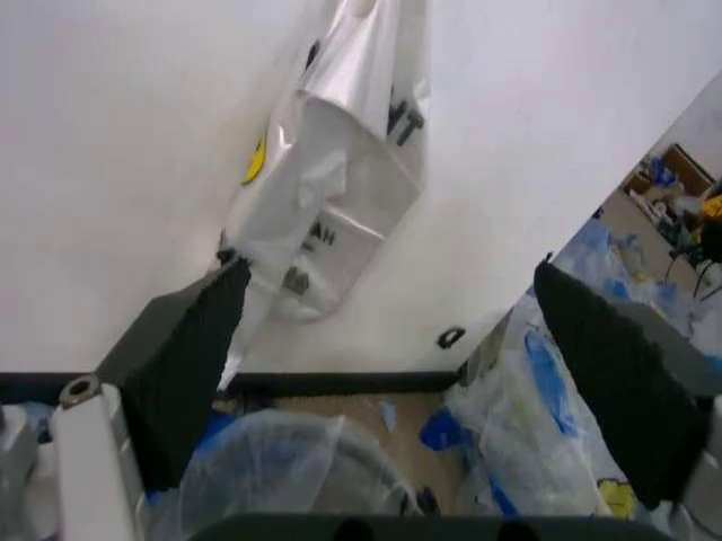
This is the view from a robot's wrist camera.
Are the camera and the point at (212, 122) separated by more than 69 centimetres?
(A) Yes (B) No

B

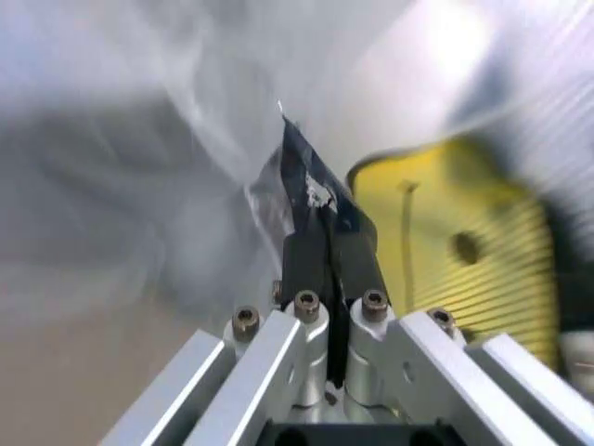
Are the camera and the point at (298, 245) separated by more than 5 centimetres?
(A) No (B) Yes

B

